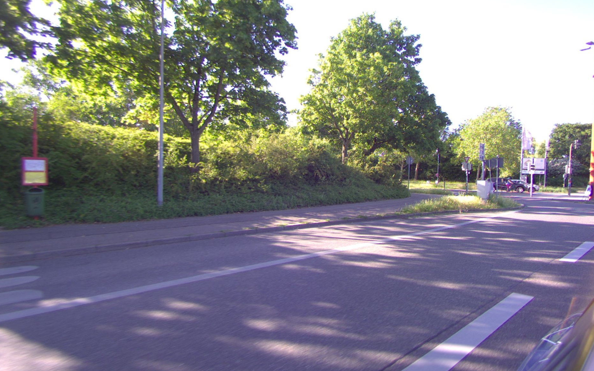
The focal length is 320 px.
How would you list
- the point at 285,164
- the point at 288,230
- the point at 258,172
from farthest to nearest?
the point at 285,164, the point at 258,172, the point at 288,230

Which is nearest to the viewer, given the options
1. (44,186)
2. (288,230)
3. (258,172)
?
(288,230)

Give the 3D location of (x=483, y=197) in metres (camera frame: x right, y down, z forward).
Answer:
(10.26, 0.62, 17.46)

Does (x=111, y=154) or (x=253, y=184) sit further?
(x=253, y=184)

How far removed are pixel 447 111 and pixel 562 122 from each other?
67437 mm

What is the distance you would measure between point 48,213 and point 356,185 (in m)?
14.3

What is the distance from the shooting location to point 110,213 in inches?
381

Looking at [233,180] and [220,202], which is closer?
[220,202]

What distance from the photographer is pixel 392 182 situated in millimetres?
21413

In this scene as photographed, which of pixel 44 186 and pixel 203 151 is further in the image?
pixel 203 151

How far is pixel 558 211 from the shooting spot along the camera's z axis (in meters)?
15.1

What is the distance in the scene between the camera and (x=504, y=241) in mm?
8028

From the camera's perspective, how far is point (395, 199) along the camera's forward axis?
62.2 feet

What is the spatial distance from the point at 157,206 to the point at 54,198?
2.98m

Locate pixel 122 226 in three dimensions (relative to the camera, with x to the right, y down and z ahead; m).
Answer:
(-4.90, 1.10, 8.94)

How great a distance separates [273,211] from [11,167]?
8708mm

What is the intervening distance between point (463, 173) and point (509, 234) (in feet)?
247

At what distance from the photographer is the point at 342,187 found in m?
17.0

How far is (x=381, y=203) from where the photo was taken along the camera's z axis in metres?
16.7

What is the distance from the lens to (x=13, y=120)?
9756 millimetres

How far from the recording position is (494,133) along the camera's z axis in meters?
47.2

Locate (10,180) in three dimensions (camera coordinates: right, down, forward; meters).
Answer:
(-8.53, -0.15, 9.47)

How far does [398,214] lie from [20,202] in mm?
13018
